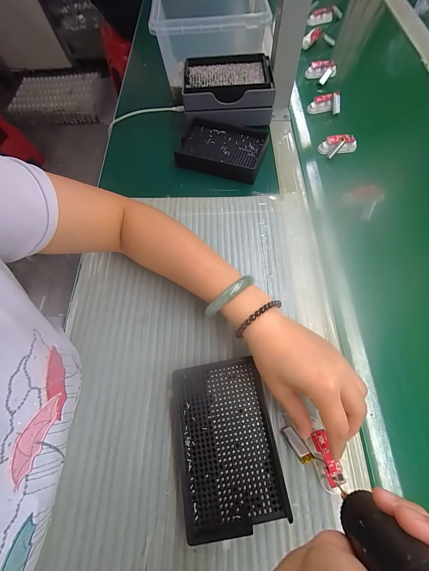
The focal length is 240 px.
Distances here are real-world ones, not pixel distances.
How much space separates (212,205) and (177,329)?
0.195 metres

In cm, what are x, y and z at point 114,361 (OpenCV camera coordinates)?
(-11.9, 9.0, 29.6)

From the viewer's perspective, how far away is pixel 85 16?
1.567 meters

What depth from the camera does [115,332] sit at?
309 mm

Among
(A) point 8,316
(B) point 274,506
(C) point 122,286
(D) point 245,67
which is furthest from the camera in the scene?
(D) point 245,67

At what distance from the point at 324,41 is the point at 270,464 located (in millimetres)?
823

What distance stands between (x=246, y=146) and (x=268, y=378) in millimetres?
363

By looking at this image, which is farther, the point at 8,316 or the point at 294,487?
the point at 294,487

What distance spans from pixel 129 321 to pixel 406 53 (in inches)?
39.59

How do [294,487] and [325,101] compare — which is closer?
[294,487]

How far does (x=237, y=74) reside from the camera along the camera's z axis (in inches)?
15.92

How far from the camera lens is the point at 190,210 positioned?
0.375m

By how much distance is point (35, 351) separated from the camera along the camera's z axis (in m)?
0.190

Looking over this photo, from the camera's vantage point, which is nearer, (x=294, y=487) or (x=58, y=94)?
(x=294, y=487)

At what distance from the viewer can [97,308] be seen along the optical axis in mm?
328

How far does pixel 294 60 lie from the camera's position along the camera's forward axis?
0.365 meters

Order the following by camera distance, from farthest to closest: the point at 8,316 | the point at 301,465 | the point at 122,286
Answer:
the point at 122,286 → the point at 301,465 → the point at 8,316

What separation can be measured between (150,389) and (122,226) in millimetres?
190

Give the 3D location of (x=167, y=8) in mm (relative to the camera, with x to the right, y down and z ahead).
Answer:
(-95, -557, 469)

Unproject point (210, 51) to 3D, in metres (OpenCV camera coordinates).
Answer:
(-0.006, -0.407, 0.408)

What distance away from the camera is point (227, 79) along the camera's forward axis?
0.406m

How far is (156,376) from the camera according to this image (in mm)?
288

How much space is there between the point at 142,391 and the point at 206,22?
54.8cm
